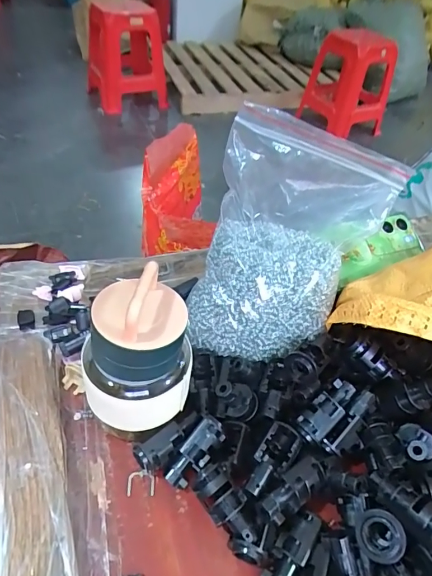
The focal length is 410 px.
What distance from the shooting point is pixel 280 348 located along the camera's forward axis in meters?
0.33

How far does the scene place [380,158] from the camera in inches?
13.42

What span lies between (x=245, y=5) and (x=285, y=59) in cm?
36.1

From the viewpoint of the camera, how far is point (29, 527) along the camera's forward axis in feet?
0.83

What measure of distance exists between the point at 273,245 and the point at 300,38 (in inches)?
93.56

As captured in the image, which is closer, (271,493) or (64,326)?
(271,493)

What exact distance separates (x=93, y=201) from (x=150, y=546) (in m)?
1.63

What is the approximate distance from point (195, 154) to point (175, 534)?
0.60 meters

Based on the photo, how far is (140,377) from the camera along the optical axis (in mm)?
260

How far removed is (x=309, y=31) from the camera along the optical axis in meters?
2.23

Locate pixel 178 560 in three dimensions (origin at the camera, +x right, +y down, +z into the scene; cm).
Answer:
(-2.4, 17.6, 26.4)

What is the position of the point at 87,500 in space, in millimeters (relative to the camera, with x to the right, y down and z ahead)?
(-88, 146, 279)

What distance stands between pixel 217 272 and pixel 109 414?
0.449 feet

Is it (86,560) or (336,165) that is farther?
(336,165)

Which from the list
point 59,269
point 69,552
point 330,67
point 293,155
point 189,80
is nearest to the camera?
point 69,552

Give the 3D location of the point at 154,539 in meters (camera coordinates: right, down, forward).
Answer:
(-0.040, 0.166, 0.270)

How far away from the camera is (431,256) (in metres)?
0.39

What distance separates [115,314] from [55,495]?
5.01 inches

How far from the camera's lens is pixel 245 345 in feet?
1.09

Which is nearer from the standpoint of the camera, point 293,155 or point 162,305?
point 162,305

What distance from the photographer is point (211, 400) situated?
33.3cm

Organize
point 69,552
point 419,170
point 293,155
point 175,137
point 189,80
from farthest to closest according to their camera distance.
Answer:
point 189,80 → point 419,170 → point 175,137 → point 293,155 → point 69,552

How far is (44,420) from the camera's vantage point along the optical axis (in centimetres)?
30.0
